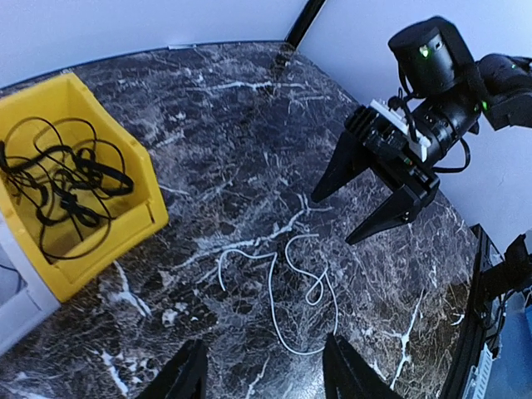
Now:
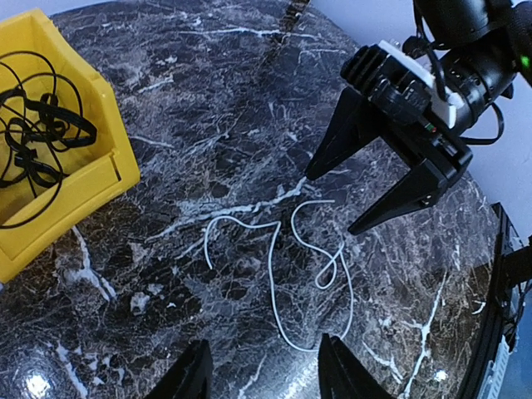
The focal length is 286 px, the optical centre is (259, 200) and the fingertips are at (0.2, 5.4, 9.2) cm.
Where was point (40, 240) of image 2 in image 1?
[95, 268]
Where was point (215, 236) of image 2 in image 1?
[226, 265]
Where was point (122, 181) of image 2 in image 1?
[156, 224]
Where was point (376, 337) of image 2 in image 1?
[359, 344]
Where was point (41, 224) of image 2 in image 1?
[96, 256]
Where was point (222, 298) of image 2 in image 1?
[233, 312]
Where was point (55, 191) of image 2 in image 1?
[106, 230]
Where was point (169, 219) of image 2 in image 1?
[190, 252]
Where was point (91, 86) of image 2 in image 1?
[132, 151]
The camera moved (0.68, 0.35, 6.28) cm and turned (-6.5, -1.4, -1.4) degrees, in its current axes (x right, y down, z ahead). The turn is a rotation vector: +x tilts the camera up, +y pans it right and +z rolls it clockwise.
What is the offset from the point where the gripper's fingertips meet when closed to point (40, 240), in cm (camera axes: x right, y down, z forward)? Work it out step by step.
Same point in image 1: (95, 268)
Lens distortion: too large to triangulate
Depth by eye ≈ 13.2 cm
Right of the camera ≈ -12.8 cm
Down from the camera ≈ 2.3 cm
Offset = (right, down, depth) - fingertips = (-12.8, 2.3, 13.2) - (0.2, 5.4, 9.2) = (-13.0, -3.1, 4.0) cm
Is that point where the fingertips would close? no
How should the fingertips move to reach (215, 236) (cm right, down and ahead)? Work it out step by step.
Same point in image 1: (226, 265)
Lens distortion: small
With the camera's turn undone = (226, 265) rotated by (6.5, 1.4, 1.4) degrees = (232, 231)
Parallax in x = 232 - 215 = 17 px
Pixels from centre = 232 - 259 = -27 px
Depth = (focal length * move right - pixels from centre * move ahead) / parallax = (286 * 0.68 - (-27) * 6.28) / 17 = (194.48 - (-169.56)) / 17 = 364.04 / 17 = 21.4 cm
Right of the camera = (x - centre x) * depth / focal length = (215 - 259) * 21.4 / 286 = -3.3 cm
Down from the camera = (y - centre y) * depth / focal length = (236 - 200) * 21.4 / 286 = 2.7 cm
Offset = (right, down, depth) - fingertips = (-3.3, 2.7, 21.4) - (0.2, 5.4, 9.2) = (-3.5, -2.7, 12.2) cm
Is that point where the fingertips would close? no
